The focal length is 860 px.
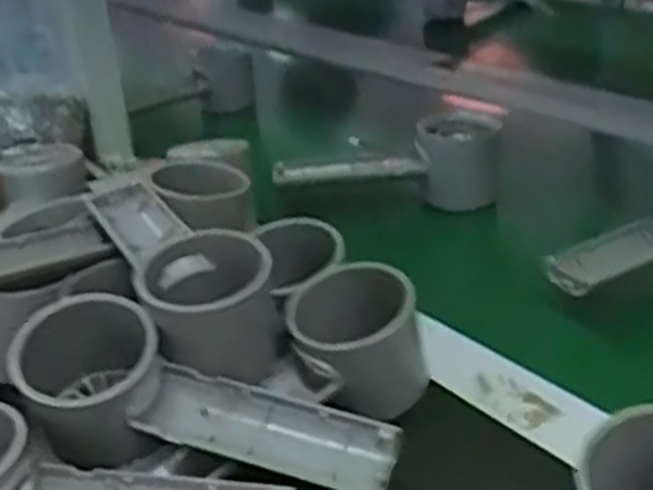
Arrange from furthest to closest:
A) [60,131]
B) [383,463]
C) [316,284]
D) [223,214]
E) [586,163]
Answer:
[586,163] → [60,131] → [223,214] → [316,284] → [383,463]

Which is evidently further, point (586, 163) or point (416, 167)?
point (586, 163)

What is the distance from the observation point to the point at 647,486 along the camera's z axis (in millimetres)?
325

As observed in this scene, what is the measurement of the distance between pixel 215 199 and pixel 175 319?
0.12 m

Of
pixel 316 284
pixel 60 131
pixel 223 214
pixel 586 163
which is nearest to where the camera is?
pixel 316 284

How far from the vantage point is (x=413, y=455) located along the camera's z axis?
1.323 ft

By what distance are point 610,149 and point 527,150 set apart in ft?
0.59

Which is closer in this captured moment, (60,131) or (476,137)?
(476,137)

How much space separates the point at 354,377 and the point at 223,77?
47.5 cm

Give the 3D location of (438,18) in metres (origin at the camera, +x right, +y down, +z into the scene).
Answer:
(0.135, -0.274, 1.036)

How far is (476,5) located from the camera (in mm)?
1058

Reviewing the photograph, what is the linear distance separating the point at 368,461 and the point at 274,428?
4.2 centimetres

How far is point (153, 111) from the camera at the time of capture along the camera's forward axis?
0.76 m

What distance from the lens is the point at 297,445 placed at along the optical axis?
34.8cm

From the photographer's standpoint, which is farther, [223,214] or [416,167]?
[416,167]

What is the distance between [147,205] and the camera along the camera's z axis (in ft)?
1.52

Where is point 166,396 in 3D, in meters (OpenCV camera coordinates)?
(-0.068, 0.064, 0.365)

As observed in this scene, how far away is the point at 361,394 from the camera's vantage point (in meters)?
0.38

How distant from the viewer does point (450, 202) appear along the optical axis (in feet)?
1.85

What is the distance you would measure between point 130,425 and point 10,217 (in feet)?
0.66

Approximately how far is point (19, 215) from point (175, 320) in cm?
18.2

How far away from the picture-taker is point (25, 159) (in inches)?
21.50

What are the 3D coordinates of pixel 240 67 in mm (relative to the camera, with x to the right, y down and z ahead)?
(-79, -164, 794)
